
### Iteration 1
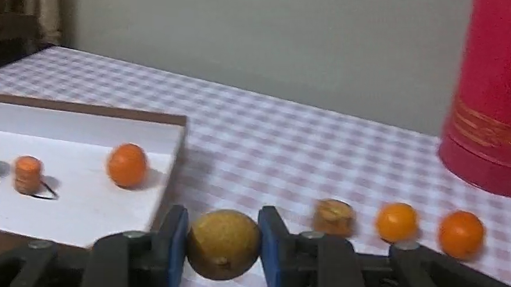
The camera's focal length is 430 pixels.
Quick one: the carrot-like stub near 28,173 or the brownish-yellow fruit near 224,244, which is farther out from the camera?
The carrot-like stub is the more distant one.

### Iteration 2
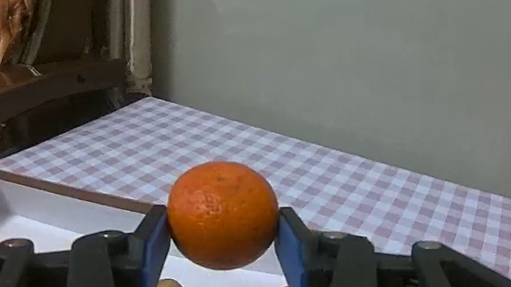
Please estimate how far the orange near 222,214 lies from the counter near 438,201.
About 369 millimeters, straight-line.
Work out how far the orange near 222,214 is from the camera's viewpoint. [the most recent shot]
About 124 millimeters from the camera.
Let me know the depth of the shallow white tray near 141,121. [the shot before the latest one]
About 424 millimeters.
